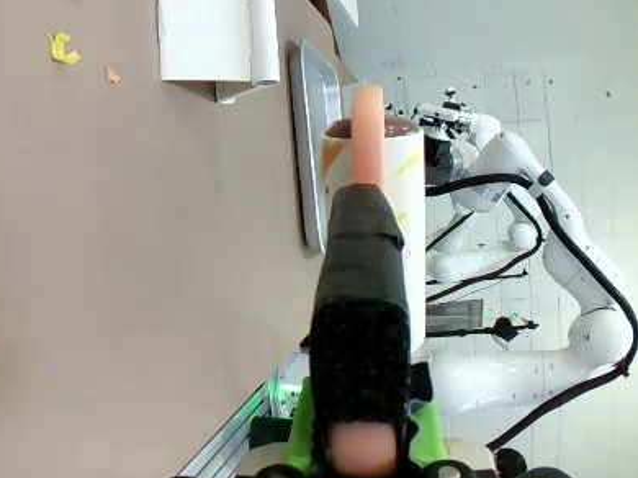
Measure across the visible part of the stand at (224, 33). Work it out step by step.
Real size ≈ 11.0 cm
Edges: (157, 33), (277, 33)
Apparent size = 277 − 157 = 120 px
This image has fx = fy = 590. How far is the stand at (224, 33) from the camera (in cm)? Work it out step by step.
Distance from the camera = focal length × real size ÷ apparent size = 590 × 11.0 ÷ 120 = 54.1 cm
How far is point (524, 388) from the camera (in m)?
1.05
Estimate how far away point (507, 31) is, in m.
3.96
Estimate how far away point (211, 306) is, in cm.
57.5
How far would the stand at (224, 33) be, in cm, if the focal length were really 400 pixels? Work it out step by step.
Distance from the camera = focal length × real size ÷ apparent size = 400 × 11.0 ÷ 120 = 36.7 cm
